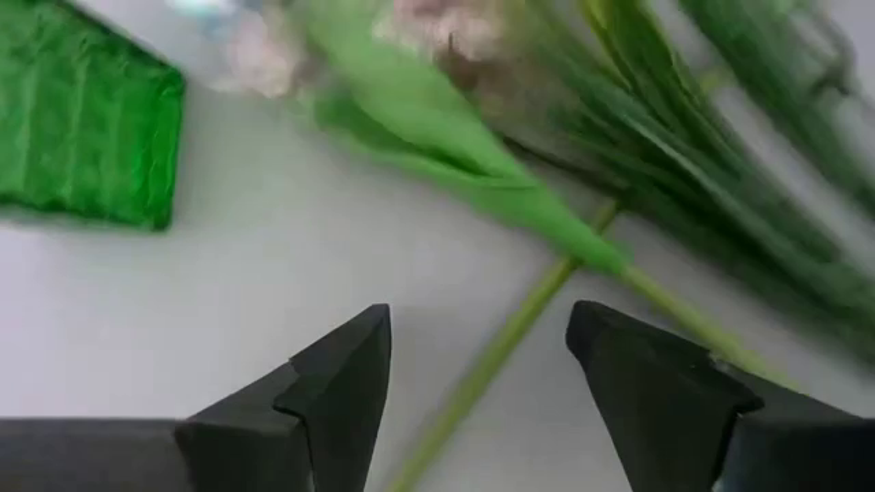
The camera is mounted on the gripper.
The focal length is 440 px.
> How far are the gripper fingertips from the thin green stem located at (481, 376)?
I'd put it at 1.2 cm.
